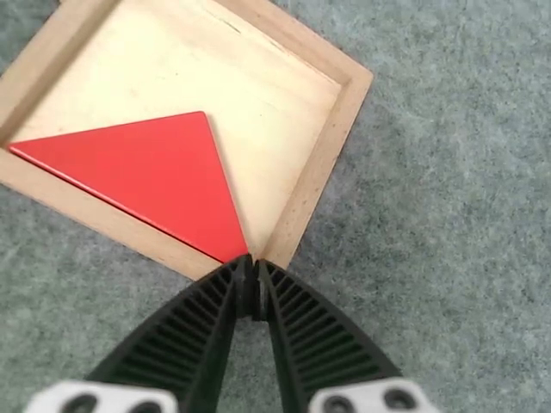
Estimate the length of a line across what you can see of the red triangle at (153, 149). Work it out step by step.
True size ≈ 4.1 cm
Opposite edges: (122, 210), (171, 116)
Size in pixels = √((171 − 122)² + (210 − 116)²) = 106 px
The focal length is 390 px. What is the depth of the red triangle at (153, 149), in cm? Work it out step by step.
Depth = focal length × true size / size in pixels = 390 × 4.1 / 106 = 15.1 cm
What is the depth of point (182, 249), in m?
0.146
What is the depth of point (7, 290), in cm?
13.1
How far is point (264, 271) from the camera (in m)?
0.127
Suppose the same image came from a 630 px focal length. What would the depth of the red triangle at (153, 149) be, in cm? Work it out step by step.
Depth = focal length × true size / size in pixels = 630 × 4.1 / 106 = 24.4 cm
